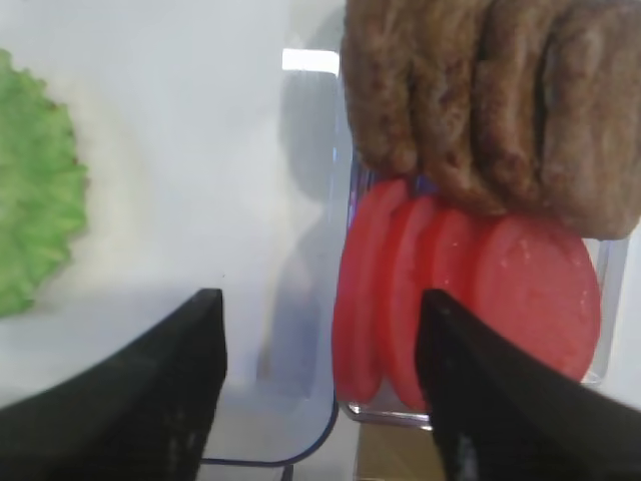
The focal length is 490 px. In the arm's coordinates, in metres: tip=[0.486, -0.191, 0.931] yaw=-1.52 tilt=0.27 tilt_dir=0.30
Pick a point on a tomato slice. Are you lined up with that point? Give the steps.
Tomato slice: pixel (357, 368)
Going straight down, the gripper lands at: (327, 296)
Gap right in the image ≈ 0.010 m
Gap up in the image ≈ -0.025 m
Image right, in the arm's axes = (cos(yaw), sin(yaw)) = (cos(-1.52), sin(-1.52)) = (0.051, -0.999)
Image up, in the arm's axes = (-sin(yaw), cos(yaw)) = (0.999, 0.051)
Move = gap right × image right + gap up × image up = 0.010 × (0.051, -0.999) + (-0.025) × (0.999, 0.051) = (-0.024, -0.011) m
New position = tip + move = (0.486, -0.191) + (-0.024, -0.011) = (0.462, -0.202) m
Distance to move = √((-0.024)² + (-0.011)²) = 0.026 m
Lined up (within 0.02 m)? 0.026 ≥ 0.02, so no
